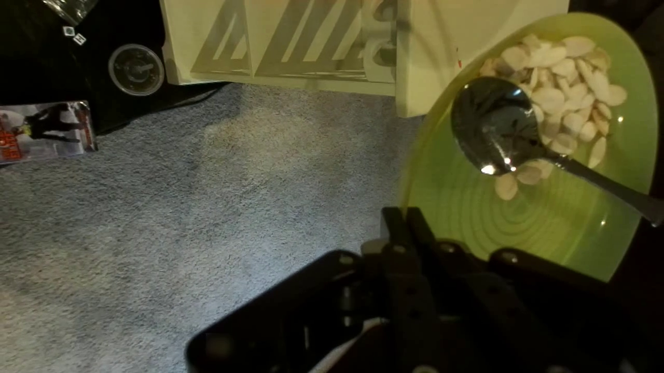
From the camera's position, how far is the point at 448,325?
0.307ft

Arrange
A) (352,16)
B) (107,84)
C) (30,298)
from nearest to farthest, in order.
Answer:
(352,16), (107,84), (30,298)

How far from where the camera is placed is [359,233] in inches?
79.55

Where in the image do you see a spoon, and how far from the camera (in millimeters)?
(493, 124), 185 millimeters

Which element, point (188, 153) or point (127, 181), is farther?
point (188, 153)

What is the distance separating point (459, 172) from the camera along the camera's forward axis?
0.640ft

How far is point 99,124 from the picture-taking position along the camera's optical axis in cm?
82.8

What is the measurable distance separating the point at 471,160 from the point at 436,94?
0.158 metres

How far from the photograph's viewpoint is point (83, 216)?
48.17 inches

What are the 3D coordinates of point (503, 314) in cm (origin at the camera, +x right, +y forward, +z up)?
(3.9, 8.8, -2.9)

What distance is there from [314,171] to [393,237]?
1593 millimetres

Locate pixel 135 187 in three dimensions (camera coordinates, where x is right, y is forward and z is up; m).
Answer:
(-0.677, 1.293, 0.008)

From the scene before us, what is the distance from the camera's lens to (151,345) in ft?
4.849

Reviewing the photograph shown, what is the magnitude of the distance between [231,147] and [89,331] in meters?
0.811

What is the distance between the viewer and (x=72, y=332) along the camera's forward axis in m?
1.293

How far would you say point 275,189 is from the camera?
1629 mm

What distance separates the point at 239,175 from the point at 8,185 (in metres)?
0.698

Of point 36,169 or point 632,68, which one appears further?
point 36,169
